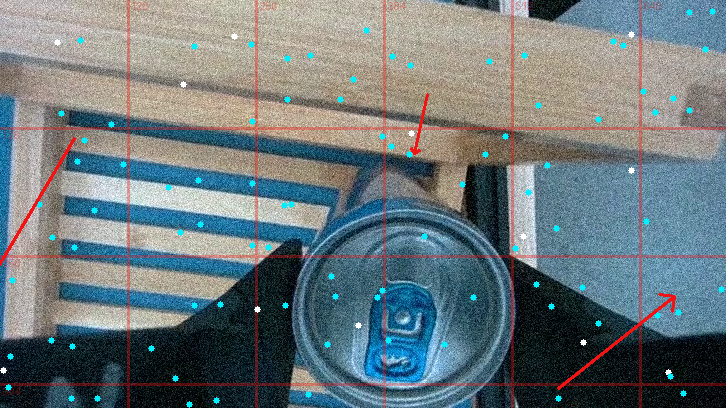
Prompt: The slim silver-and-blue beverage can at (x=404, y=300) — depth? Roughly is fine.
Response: about 0.09m

